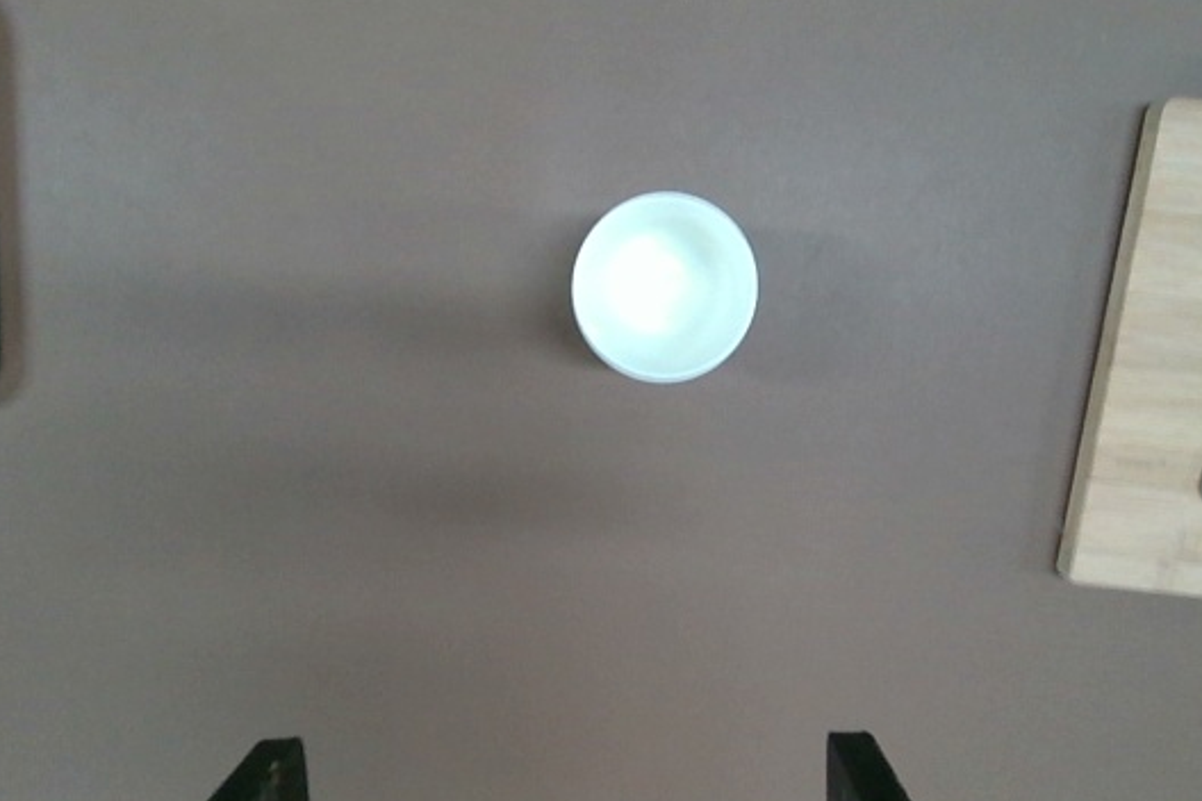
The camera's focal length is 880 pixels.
how wide would u say the cup is
Spell it out.
eight centimetres
From this vantage point, how far off is the cup? Spell it out.
thirty-nine centimetres
